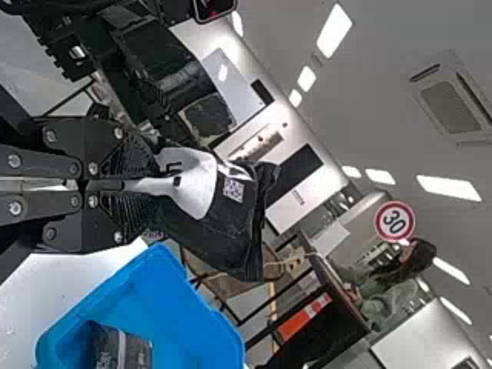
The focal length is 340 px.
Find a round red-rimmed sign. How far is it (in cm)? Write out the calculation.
Pixel: (395, 223)
Endpoints: (395, 202), (395, 242)
Size in pixels = 242 − 202 = 40 px
Actual size ≈ 45.8 cm
Depth = focal length × actual size / size in pixels = 340 × 45.8 / 40 = 389.3 cm
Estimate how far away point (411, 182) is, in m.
5.14
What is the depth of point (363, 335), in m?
1.75
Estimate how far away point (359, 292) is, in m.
2.30
